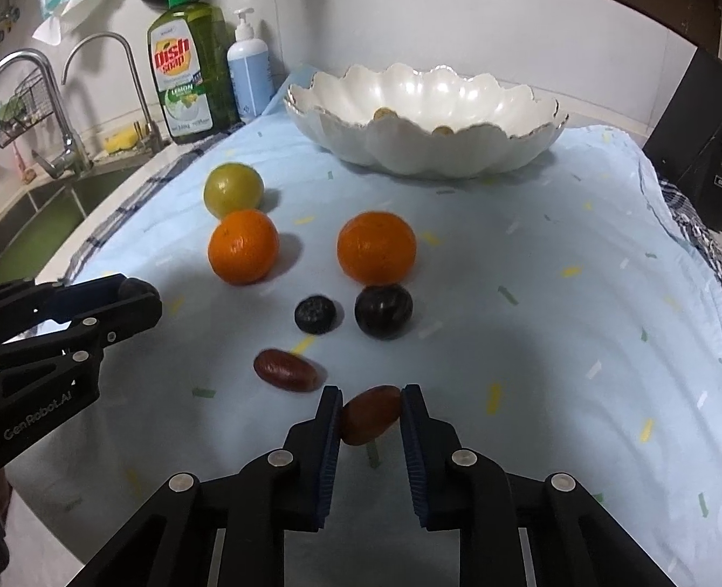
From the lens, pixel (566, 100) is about 36.0 centimeters away.
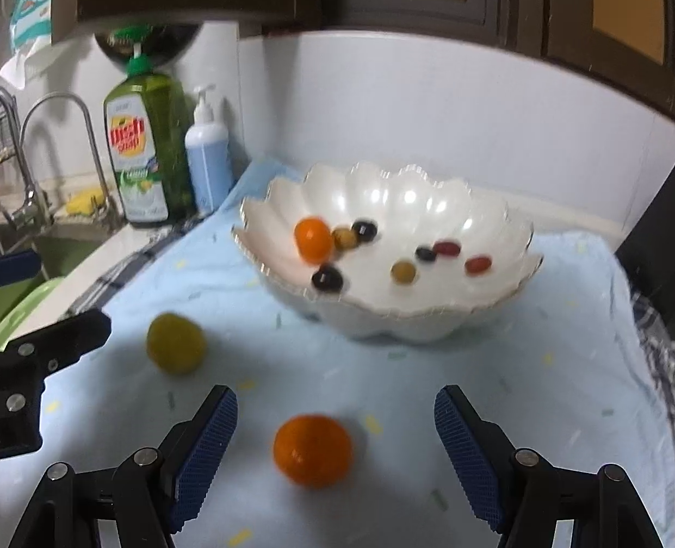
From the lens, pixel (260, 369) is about 23.6 centimeters away.
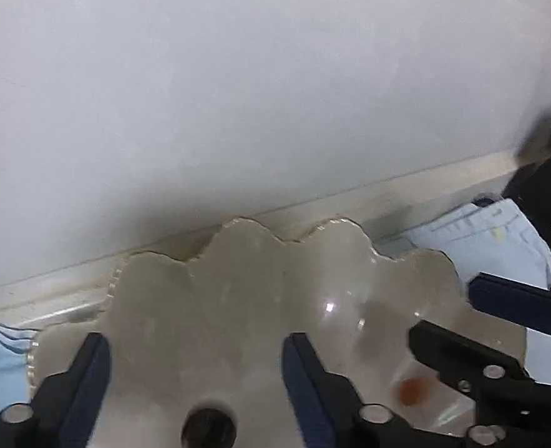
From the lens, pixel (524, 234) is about 30.9 centimeters away.
